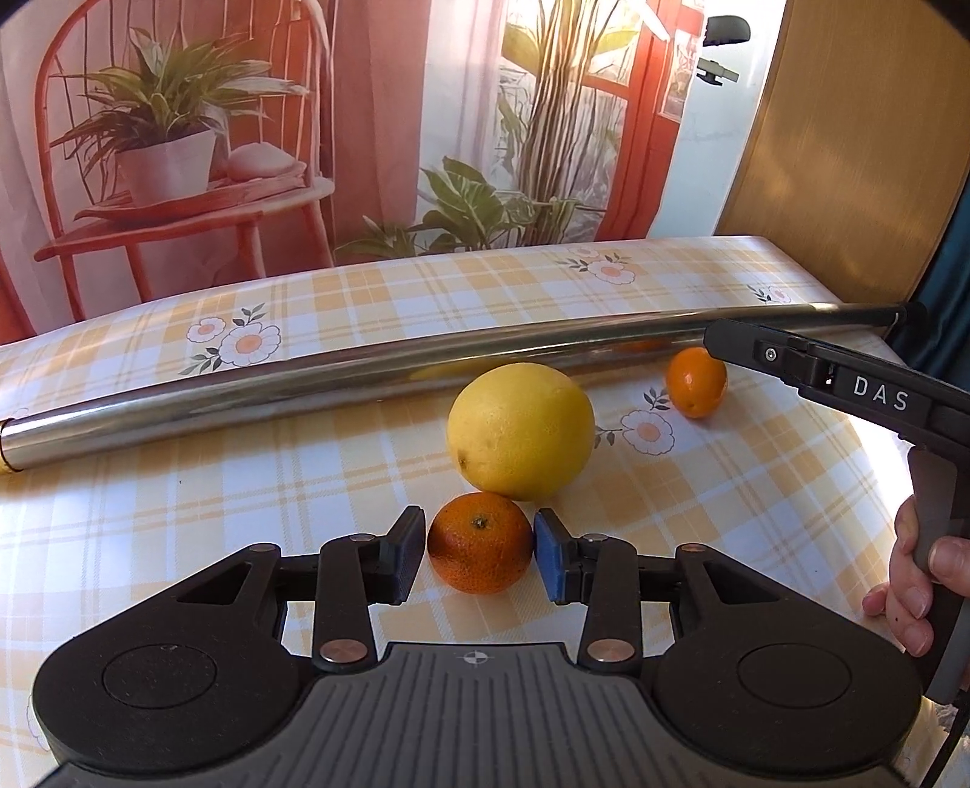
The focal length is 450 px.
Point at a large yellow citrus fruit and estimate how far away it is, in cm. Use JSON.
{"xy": [521, 430], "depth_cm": 15.9}
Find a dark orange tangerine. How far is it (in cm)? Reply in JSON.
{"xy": [479, 542], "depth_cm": 14.5}
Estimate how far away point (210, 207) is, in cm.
48.2
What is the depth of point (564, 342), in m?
0.231
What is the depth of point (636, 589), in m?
0.076
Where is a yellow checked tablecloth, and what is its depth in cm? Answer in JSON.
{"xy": [181, 485], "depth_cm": 17.3}
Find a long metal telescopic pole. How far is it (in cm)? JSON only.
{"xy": [363, 381], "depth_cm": 20.4}
